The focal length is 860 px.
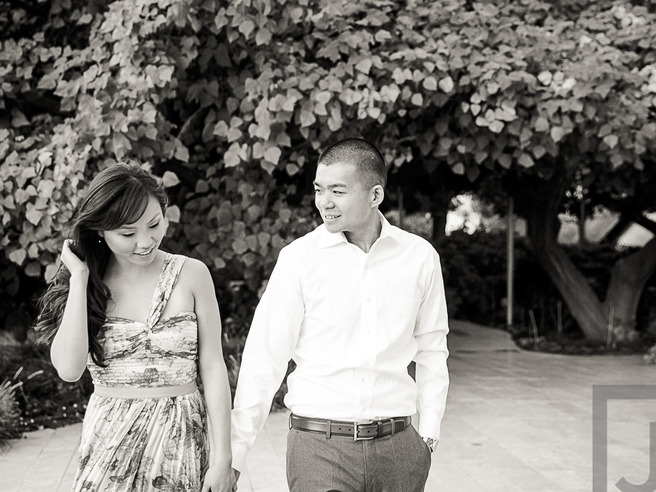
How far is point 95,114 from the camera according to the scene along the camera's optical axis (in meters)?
6.64

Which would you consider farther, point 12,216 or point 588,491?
point 12,216

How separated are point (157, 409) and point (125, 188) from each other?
66 cm

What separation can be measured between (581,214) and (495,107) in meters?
12.9

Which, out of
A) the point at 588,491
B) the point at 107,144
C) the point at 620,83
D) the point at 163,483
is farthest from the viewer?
the point at 620,83

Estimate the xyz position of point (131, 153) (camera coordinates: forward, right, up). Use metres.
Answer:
(6.77, -1.55, 0.73)

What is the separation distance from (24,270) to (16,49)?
191 cm

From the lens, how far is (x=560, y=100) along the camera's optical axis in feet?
24.4

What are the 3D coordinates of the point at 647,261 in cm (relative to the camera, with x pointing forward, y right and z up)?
(1253, 467, -23)

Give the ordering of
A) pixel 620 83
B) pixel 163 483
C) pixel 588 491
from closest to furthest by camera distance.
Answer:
pixel 163 483, pixel 588 491, pixel 620 83

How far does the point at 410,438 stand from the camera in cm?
255

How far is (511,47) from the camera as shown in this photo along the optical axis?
7.60m

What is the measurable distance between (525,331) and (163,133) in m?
8.69

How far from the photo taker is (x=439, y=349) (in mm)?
2724

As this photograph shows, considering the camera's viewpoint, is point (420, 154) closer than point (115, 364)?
No

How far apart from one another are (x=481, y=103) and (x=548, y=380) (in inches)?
130

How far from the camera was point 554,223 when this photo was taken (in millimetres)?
12860

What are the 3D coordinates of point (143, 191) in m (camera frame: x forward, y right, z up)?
(2.51, -0.54, 0.16)

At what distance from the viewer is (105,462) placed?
7.96 feet

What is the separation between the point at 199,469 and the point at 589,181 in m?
9.63

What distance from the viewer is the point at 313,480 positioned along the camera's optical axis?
2452 mm

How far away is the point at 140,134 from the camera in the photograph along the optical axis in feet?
22.0

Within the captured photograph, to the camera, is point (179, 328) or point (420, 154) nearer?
point (179, 328)
